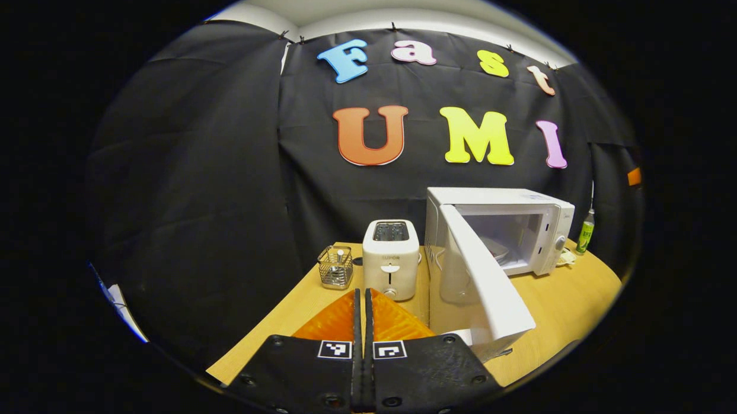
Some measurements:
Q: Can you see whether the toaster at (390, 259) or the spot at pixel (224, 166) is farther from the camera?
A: The spot at pixel (224, 166) sits farther back.
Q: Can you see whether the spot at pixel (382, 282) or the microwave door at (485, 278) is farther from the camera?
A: The spot at pixel (382, 282) sits farther back.
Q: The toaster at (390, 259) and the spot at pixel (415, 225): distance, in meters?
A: ~0.428 meters
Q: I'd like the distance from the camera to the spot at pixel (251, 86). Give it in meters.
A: It's 0.543 meters away.
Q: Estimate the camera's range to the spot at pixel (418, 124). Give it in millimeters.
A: 691 millimeters or so.
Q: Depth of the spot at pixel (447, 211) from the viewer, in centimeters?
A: Looks like 32.0 centimeters.
